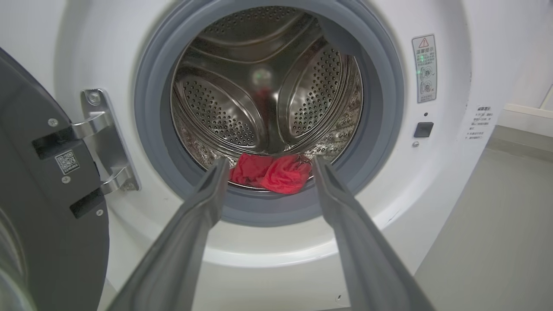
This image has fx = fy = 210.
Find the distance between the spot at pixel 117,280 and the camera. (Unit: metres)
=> About 0.381 m from the camera.
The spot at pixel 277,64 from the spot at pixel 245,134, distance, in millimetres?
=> Best guess: 239 mm.
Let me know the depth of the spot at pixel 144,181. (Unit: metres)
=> Roughly 0.303 m.
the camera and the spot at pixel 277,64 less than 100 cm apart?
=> yes
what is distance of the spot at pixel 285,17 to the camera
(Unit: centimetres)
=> Close to 53.1 cm.
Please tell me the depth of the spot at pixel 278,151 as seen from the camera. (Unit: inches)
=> Somewhere near 28.7 in.
